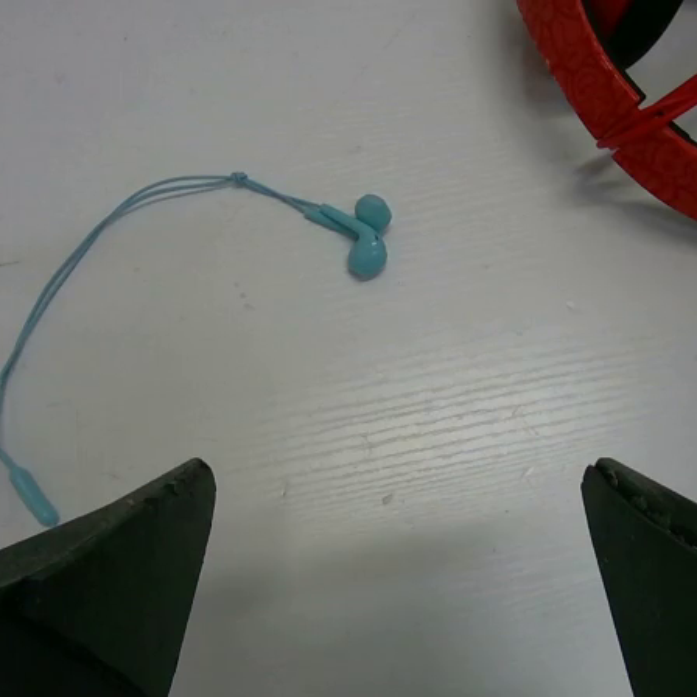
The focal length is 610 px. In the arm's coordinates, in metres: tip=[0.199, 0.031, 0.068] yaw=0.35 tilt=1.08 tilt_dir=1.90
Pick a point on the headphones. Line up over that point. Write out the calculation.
Headphones: at (369, 221)
Going straight down, the gripper lands at: (390, 491)
Error right in the image ≈ -0.009 m
Error up in the image ≈ 0.106 m
Image right, in the arm's axes = (cos(yaw), sin(yaw)) = (cos(0.35), sin(0.35)) = (0.939, 0.343)
Image up, in the arm's axes = (-sin(yaw), cos(yaw)) = (-0.343, 0.939)
Move = error right × image right + error up × image up = -0.009 × (0.939, 0.343) + 0.106 × (-0.343, 0.939) = (-0.045, 0.096) m
Target = tip + move = (0.199, 0.031) + (-0.045, 0.096) = (0.154, 0.127) m
Length of the move = √((-0.045)² + 0.096²) = 0.106 m
Lined up already (within 0.02 m)? 0.106 ≥ 0.02, so no
